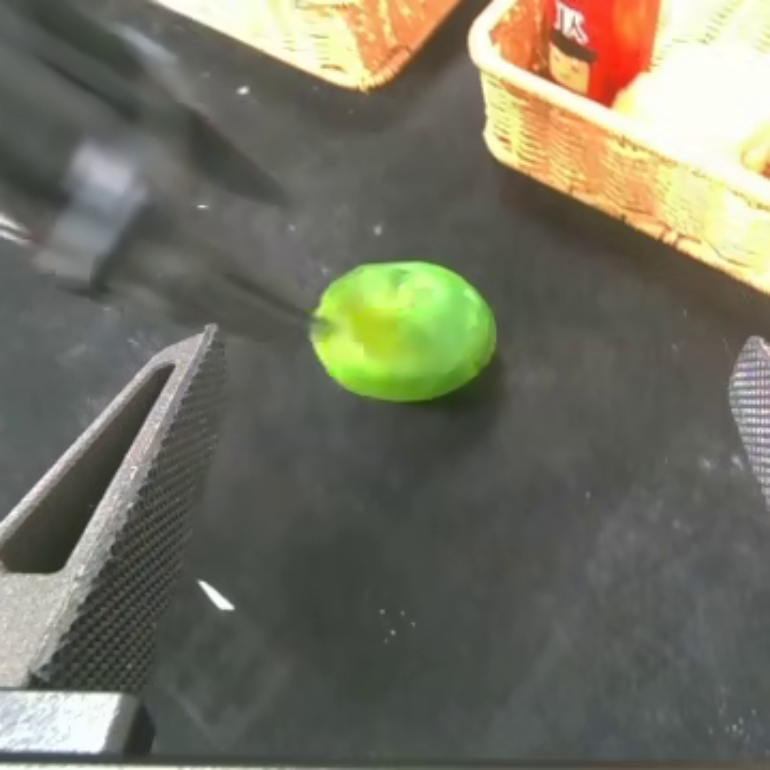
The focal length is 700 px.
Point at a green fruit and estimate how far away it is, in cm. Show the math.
Pixel: (405, 334)
Edge pixels: (404, 264), (404, 401)
Size in the image = 401 − 264 = 137 px
Actual size ≈ 6.2 cm
Distance from the camera = focal length × actual size / size in the image = 700 × 6.2 / 137 = 31.7 cm
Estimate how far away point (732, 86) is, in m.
0.304
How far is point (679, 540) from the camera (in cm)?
29.6
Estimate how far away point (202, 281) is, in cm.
24.4
